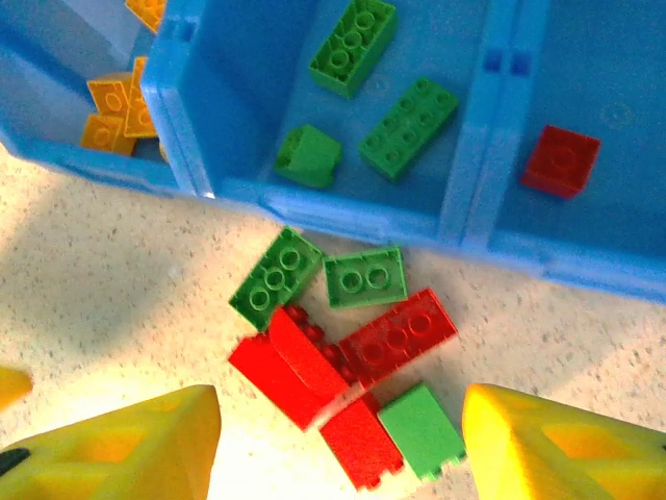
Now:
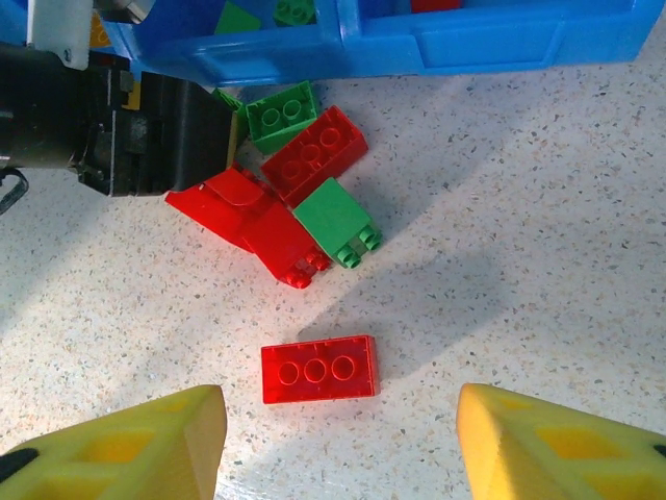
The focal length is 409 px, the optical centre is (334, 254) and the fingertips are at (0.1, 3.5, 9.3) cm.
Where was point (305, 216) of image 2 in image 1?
[394, 428]
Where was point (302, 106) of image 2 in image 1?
[389, 276]
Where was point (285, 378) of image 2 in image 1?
out of view
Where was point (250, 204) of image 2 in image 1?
[328, 393]
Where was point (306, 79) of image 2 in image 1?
[397, 245]
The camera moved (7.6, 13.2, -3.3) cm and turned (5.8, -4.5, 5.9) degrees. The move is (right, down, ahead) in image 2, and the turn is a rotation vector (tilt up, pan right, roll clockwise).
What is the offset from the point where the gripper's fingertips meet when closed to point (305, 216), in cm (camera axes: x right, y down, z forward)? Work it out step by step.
In image 1: (394, 428)
Lens distortion: small
Corrected for the turn = (394, 428) rotated by (-5.8, 4.5, -5.9) degrees = (452, 473)
Parallax in y = 473 − 216 = 257 px
Pixels from centre = 473 − 254 = 219 px
Depth = (focal length × move down − pixels from centre × move ahead) / parallax = (409 × 13.2 − 219 × (-3.3)) / 257 = (5398.8 − (-722.7)) / 257 = 6121.5 / 257 = 23.8 cm
Right of the camera = (x − centre x) × depth / focal length = (305 − 334) × 23.8 / 409 = -1.7 cm
Down from the camera = (y − centre y) × depth / focal length = (216 − 254) × 23.8 / 409 = -2.2 cm
From the fingertips = (right, down, depth) − fingertips = (-1.7, -2.2, 23.8) − (0.1, 3.5, 9.3) = (-1.8, -5.7, 14.5) cm
Would the fingertips close on that exact spot? no
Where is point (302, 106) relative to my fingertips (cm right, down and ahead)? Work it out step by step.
In image 1: (389, 276)
Lens distortion: small
Corrected for the turn = (389, 276) rotated by (-5.8, 4.5, -5.9) degrees = (427, 311)
Parallax in y = 311 − 106 = 205 px
Pixels from centre = 311 − 254 = 57 px
Depth = (focal length × move down − pixels from centre × move ahead) / parallax = (409 × 13.2 − 57 × (-3.3)) / 205 = (5398.8 − (-188.1)) / 205 = 5586.9 / 205 = 27.3 cm
Right of the camera = (x − centre x) × depth / focal length = (302 − 334) × 27.3 / 409 = -2.1 cm
Down from the camera = (y − centre y) × depth / focal length = (106 − 254) × 27.3 / 409 = -9.9 cm
From the fingertips = (right, down, depth) − fingertips = (-2.1, -9.9, 27.3) − (0.1, 3.5, 9.3) = (-2.2, -13.4, 18.0) cm
Would the fingertips close on that exact spot? no
